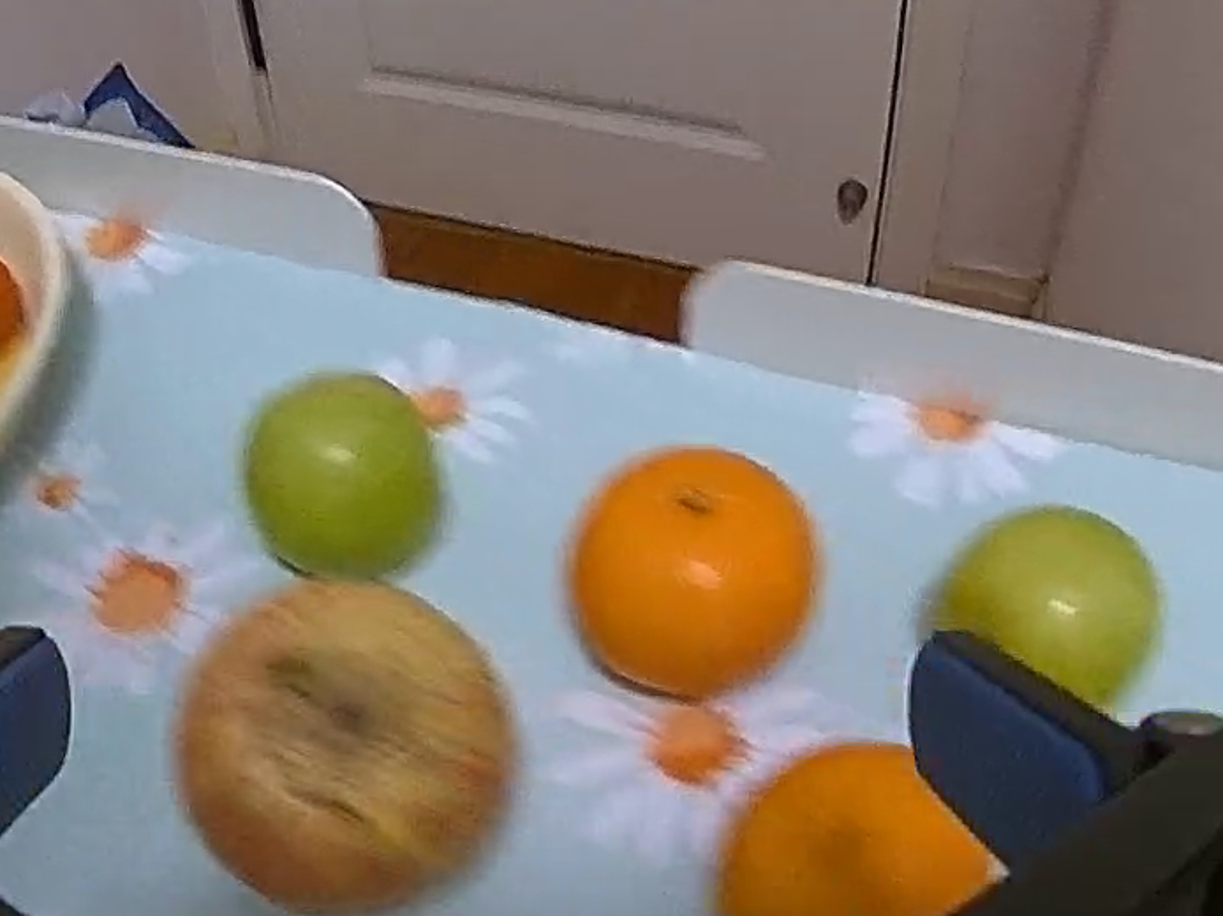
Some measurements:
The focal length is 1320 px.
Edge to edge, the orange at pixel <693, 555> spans 6cm.
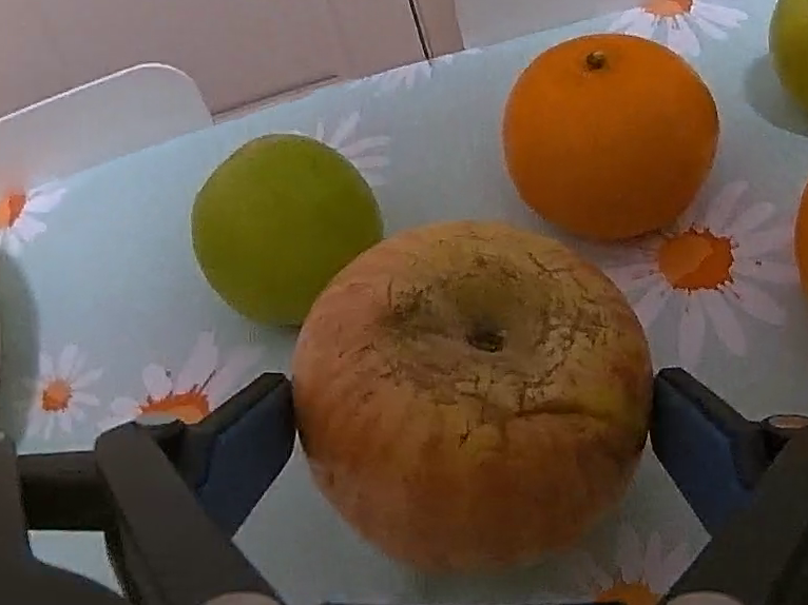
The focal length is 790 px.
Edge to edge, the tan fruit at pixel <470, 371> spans 6cm.
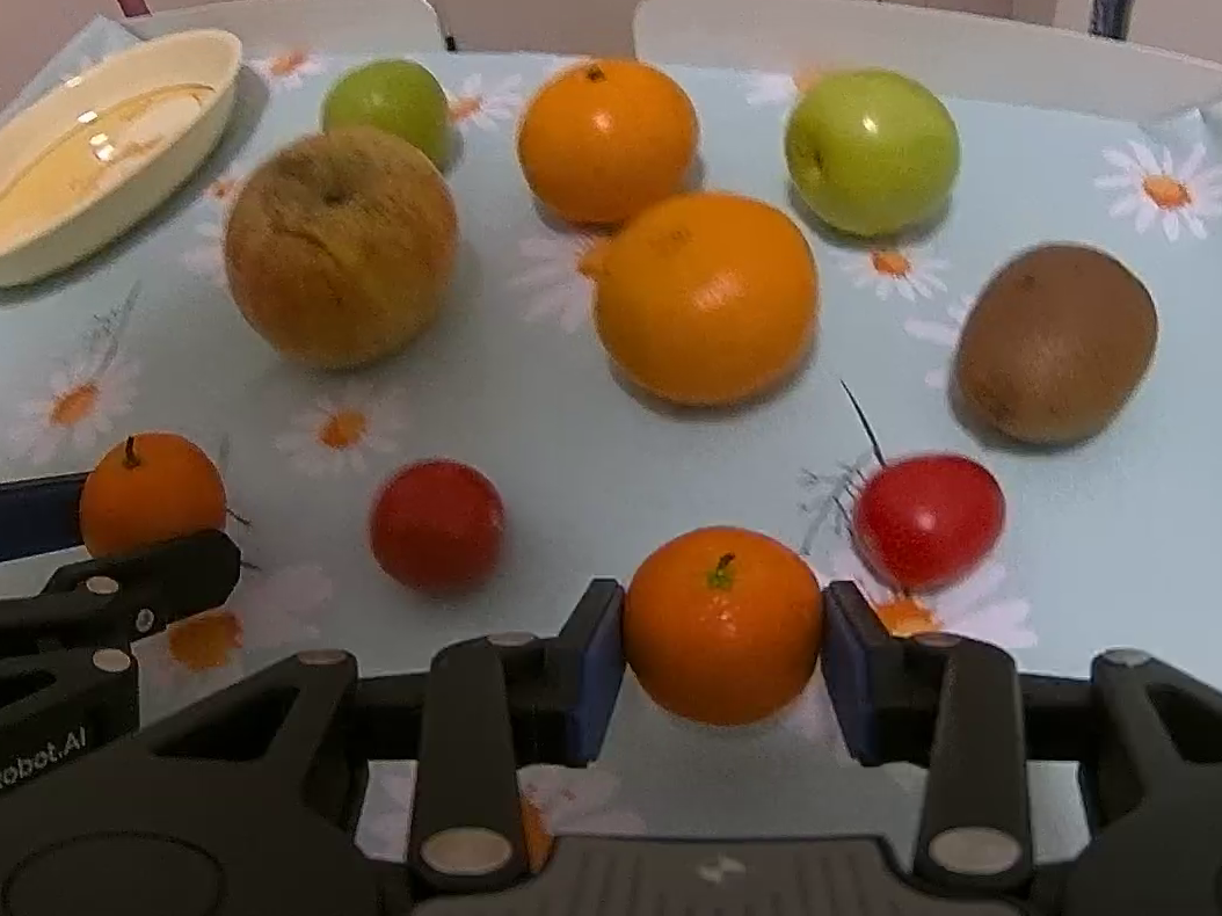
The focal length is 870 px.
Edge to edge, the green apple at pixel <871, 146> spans 5cm.
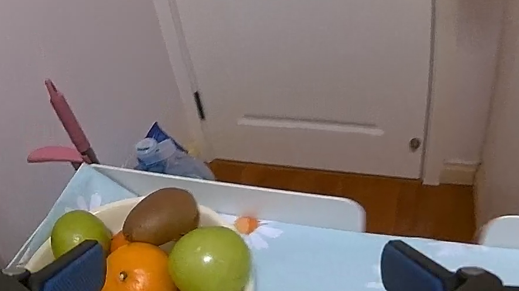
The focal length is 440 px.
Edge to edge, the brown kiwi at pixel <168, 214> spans 4cm.
